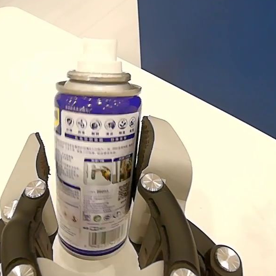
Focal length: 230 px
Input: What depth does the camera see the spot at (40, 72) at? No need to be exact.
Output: 0.25 m
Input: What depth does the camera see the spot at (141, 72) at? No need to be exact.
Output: 0.23 m
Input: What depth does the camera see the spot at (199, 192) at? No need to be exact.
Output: 0.17 m
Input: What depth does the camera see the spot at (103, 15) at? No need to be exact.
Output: 1.40 m
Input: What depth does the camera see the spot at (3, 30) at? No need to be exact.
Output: 0.30 m
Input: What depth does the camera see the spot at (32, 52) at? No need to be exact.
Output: 0.27 m
